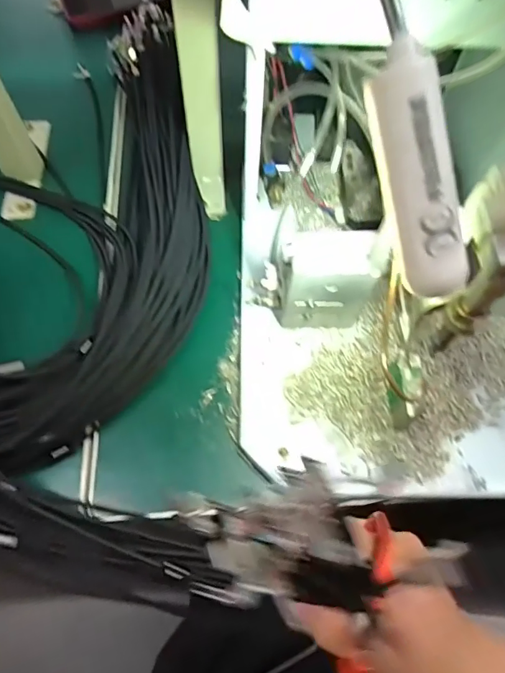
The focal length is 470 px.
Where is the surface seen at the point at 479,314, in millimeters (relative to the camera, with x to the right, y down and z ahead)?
(114, -11, 235)

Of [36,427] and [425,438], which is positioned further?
[425,438]

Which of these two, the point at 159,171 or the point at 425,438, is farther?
the point at 159,171

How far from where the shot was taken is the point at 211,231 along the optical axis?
0.45m

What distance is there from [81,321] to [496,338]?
0.34 metres

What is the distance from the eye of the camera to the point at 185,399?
0.38 m

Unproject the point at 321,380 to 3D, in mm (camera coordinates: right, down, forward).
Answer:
(55, 35, 371)

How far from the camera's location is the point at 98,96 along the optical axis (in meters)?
0.52

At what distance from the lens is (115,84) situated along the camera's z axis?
1.714ft

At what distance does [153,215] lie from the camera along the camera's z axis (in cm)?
41.9

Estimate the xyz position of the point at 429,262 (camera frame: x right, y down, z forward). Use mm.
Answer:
(65, -27, 171)

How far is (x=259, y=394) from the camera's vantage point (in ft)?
1.21

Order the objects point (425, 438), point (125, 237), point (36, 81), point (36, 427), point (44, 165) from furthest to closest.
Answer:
point (36, 81) > point (44, 165) > point (125, 237) > point (425, 438) > point (36, 427)

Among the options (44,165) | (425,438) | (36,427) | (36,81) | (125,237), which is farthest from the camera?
(36,81)

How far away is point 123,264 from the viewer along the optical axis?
0.41 m

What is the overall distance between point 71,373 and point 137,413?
6.3 cm

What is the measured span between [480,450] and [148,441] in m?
0.25

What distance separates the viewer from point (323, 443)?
1.147 feet

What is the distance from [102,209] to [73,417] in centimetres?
21.6

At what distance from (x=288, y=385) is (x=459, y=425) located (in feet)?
0.44

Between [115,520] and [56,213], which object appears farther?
[56,213]

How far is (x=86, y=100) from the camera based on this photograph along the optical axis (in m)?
0.52

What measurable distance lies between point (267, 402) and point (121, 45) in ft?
1.42
